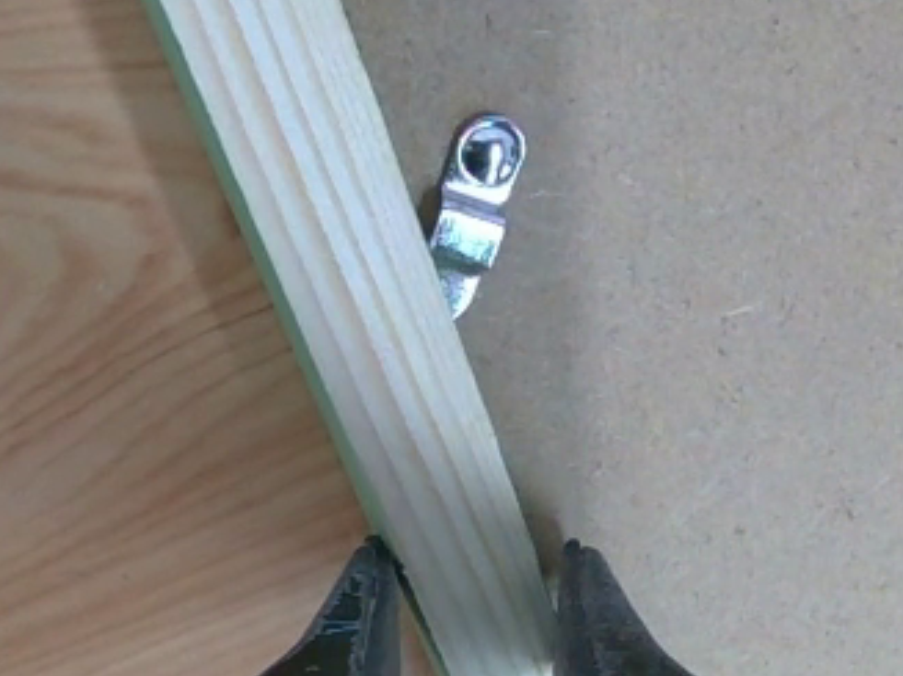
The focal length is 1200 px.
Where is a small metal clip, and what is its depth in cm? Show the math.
Position in the image: (484, 158)
Edges: (447, 297), (496, 115)
Apparent size = sqrt((496 - 447)^2 + (297 - 115)^2) = 188 px
True size: about 2.1 cm
Distance from the camera = focal length * true size / apparent size = 1200 * 2.1 / 188 = 13.4 cm
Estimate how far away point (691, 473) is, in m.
0.157
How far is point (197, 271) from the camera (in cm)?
13.2
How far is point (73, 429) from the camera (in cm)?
13.4
